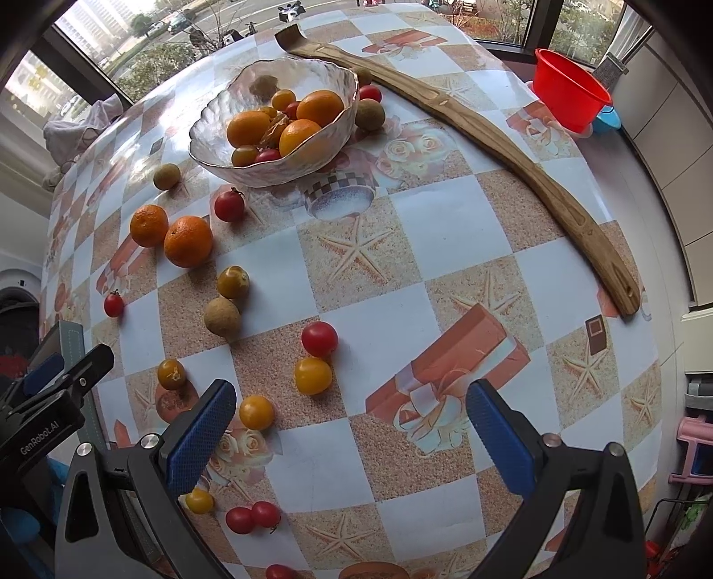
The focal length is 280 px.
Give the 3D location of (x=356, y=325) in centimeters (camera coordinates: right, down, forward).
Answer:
(0.4, 1.3, 16.0)

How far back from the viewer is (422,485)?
13.8 cm

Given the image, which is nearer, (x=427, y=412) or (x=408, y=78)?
(x=427, y=412)

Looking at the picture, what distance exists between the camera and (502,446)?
0.072 m

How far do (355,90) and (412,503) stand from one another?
0.266 metres

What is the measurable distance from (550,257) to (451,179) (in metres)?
0.088

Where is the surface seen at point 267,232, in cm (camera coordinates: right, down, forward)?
(-5.7, -5.0, 17.9)

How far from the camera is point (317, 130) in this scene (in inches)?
6.07

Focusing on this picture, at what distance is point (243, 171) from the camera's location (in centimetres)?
14.0

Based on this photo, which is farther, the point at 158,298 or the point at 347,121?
the point at 158,298

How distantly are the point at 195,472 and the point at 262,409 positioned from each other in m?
0.082

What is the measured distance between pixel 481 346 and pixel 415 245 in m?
0.073

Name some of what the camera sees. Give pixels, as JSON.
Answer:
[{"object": "glass bowl", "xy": [276, 129]}]

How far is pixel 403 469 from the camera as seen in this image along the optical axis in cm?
14.2

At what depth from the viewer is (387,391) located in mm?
151

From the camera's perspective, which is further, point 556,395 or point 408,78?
point 408,78

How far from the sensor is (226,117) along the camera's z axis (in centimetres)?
17.5

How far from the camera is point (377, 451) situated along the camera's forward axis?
0.146 meters
